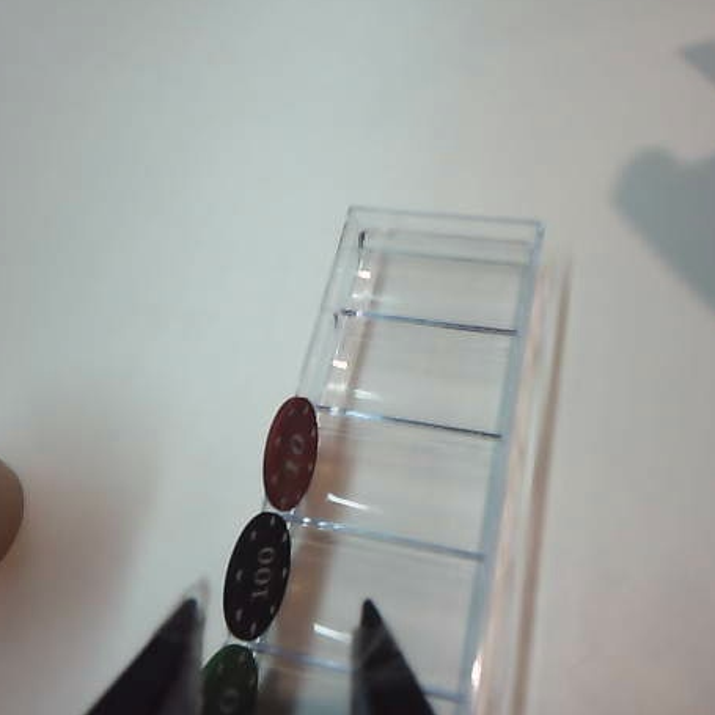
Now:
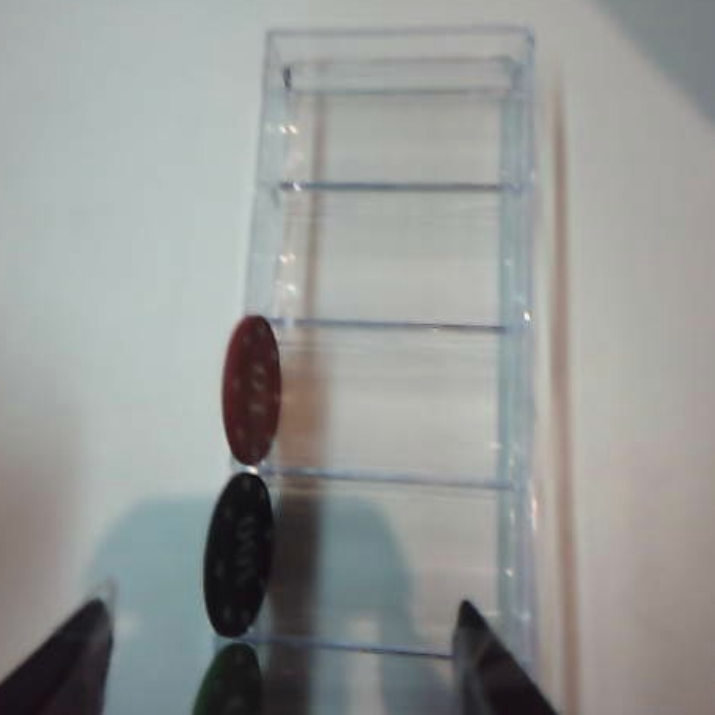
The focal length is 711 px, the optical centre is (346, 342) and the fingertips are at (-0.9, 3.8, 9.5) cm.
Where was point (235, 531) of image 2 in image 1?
[256, 555]
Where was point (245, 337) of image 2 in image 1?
[292, 410]
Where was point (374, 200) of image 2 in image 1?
[413, 331]
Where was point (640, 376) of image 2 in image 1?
[606, 491]
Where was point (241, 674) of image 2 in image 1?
[240, 672]
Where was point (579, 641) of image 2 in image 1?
[526, 703]
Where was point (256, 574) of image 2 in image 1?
[270, 598]
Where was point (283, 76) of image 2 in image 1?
[358, 237]
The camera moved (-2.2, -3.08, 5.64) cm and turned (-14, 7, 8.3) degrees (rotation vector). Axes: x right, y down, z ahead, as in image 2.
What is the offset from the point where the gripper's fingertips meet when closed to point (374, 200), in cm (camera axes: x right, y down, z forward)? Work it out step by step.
Same point in image 1: (413, 331)
Lens distortion: small
Corrected for the turn = (413, 331) rotated by (14, -7, -8.3) degrees = (311, 150)
Disparity in x = 311 - 374 = -63 px
Pixels from centre = 311 - 346 = -35 px
Depth = (focal length * move right - pixels from centre * move ahead) / disparity = (711 * (-2.2) - (-35) * 5.64) / (-63) = (-1564.2 - (-197.4)) / (-63) = -1366.8 / (-63) = 21.7 cm
Right of the camera = (x - centre x) * depth / focal length = (374 - 346) * 21.7 / 711 = 0.9 cm
Down from the camera = (y - centre y) * depth / focal length = (200 - 342) * 21.7 / 711 = -4.3 cm
From the fingertips = (right, down, depth) - fingertips = (0.9, -4.3, 21.7) - (-0.9, 3.8, 9.5) = (1.8, -8.1, 12.2) cm
Between the fingers? no
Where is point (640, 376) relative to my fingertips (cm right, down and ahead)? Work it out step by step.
Same point in image 1: (606, 491)
Lens distortion: small
Corrected for the turn = (606, 491) rotated by (14, -7, -8.3) degrees = (514, 283)
Disparity in x = 514 - 640 = -126 px
Pixels from centre = 514 - 346 = 168 px
Depth = (focal length * move right - pixels from centre * move ahead) / disparity = (711 * (-2.2) - 168 * 5.64) / (-126) = (-1564.2 - 947.52) / (-126) = -2511.72 / (-126) = 19.9 cm
Right of the camera = (x - centre x) * depth / focal length = (640 - 346) * 19.9 / 711 = 8.2 cm
Down from the camera = (y - centre y) * depth / focal length = (376 - 342) * 19.9 / 711 = 1.0 cm
From the fingertips = (right, down, depth) - fingertips = (8.2, 1.0, 19.9) - (-0.9, 3.8, 9.5) = (9.1, -2.8, 10.4) cm
Between the fingers? no
